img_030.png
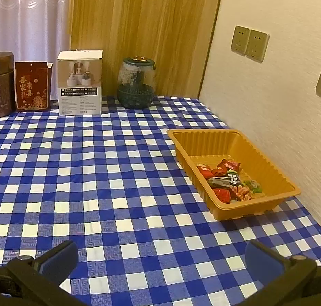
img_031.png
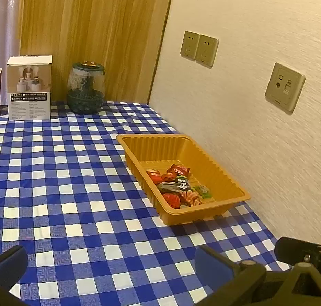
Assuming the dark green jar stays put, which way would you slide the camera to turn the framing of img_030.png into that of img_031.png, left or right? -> right
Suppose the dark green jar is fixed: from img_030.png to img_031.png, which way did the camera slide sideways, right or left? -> right
